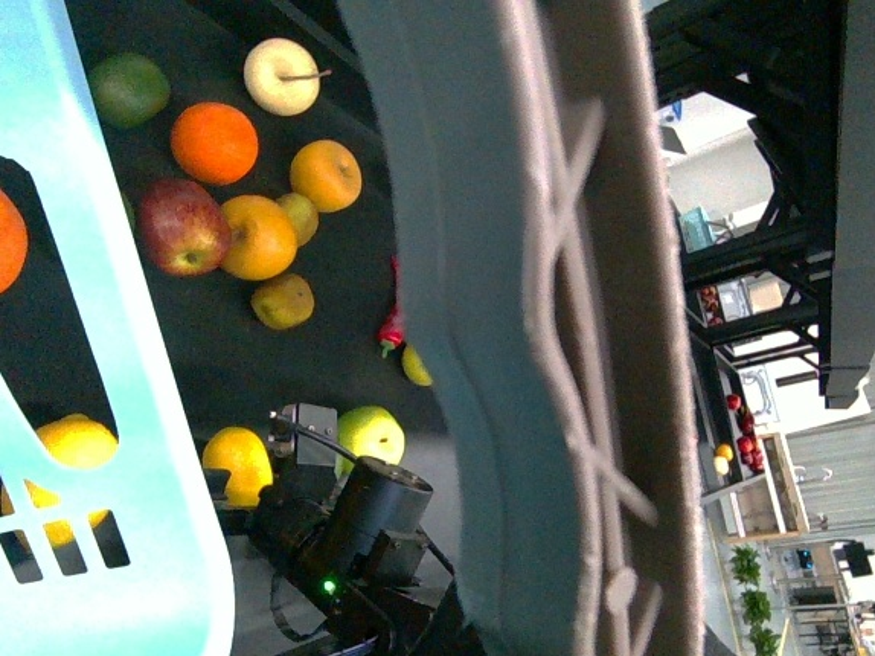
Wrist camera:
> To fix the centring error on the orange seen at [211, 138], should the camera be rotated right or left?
left
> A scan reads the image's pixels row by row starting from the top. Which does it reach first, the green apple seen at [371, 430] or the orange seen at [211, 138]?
the orange
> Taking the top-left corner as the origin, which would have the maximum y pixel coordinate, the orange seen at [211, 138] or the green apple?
the green apple
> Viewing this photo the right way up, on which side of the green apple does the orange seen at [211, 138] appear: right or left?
left
